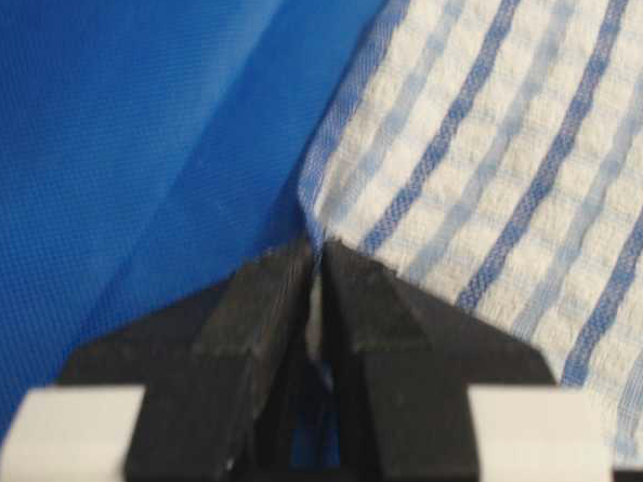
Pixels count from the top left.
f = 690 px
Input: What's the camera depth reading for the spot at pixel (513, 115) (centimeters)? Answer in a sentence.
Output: I'd estimate 16.7 cm.
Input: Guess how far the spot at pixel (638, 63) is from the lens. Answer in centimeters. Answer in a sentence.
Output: It's roughly 17.1 cm from the lens.
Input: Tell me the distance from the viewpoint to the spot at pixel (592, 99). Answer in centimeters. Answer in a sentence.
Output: Its depth is about 16.8 cm.
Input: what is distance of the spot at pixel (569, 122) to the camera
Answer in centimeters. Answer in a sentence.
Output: The camera is 16.6 cm from the spot at pixel (569, 122).
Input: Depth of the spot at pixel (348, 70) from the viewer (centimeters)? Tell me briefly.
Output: 16.5 cm or so.
